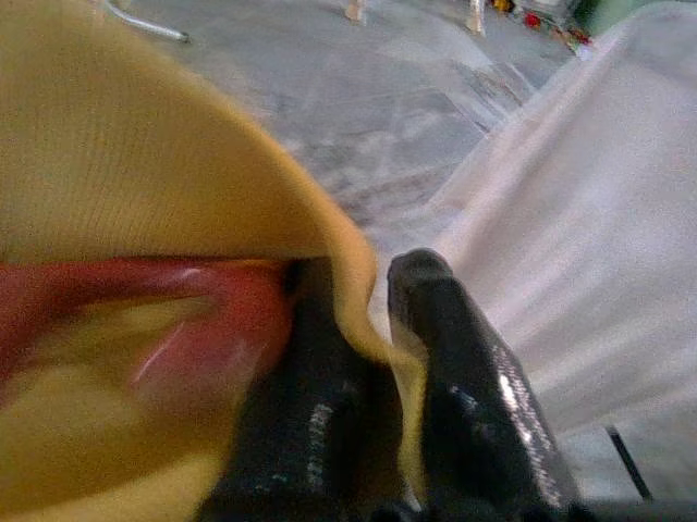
So how far away from us is the point at (105, 434) in this picture?
Roughly 0.070 metres

What margin of depth does the point at (355, 136) have over the point at (195, 461)?
Roughly 1.079 metres

Judging from the image, how far is the point at (399, 225) from the point at (355, 136)?
Roughly 0.283 metres

For this image, determine the depth of the point at (399, 225).
Roughly 1.029 metres

What's the distance to the point at (71, 400) from the camera position?
Roughly 0.073 metres

Where along the depth axis is the point at (98, 429), counting from the camera?
Roughly 0.070 metres

Quick check: how far is the point at (105, 434) from the point at (120, 427)?
Roughly 0.003 metres

What's the length of the vector from the point at (195, 461) to the point at (71, 400)?
Roughly 0.026 metres

